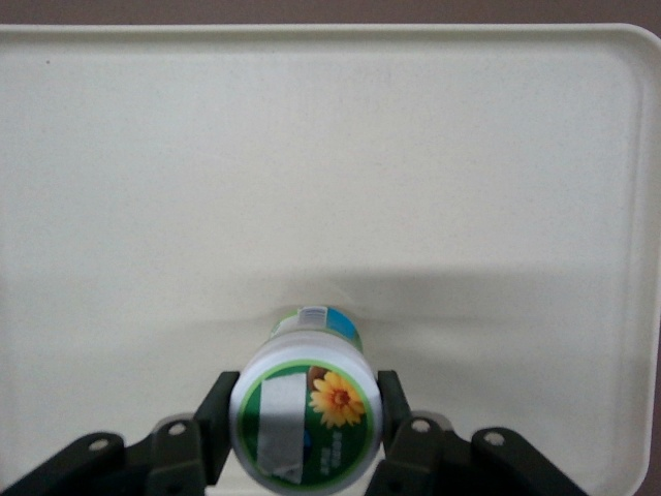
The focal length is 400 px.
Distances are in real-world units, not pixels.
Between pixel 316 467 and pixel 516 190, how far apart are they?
0.17 meters

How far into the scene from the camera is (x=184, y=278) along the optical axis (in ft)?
0.73

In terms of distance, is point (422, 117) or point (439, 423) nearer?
point (439, 423)

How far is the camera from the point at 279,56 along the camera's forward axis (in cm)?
21.0

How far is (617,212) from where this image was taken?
0.22 meters

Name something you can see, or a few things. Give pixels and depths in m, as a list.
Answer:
- tray (124, 154): 0.214 m
- green gum (309, 414): 0.133 m

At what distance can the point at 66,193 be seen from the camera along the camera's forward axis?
0.22 m

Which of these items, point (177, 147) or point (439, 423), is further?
point (177, 147)

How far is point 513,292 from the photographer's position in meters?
0.22

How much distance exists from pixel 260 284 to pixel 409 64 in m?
0.14

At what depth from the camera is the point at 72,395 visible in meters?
0.23

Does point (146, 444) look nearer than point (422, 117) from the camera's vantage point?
Yes

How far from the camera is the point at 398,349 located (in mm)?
227

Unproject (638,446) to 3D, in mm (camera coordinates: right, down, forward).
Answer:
(176, 115, 229)

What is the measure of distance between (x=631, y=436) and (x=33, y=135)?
1.236ft

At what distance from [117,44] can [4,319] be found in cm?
16.5

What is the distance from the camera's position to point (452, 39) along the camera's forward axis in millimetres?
210

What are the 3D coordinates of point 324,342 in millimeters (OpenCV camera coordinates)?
(-4, 33, 140)
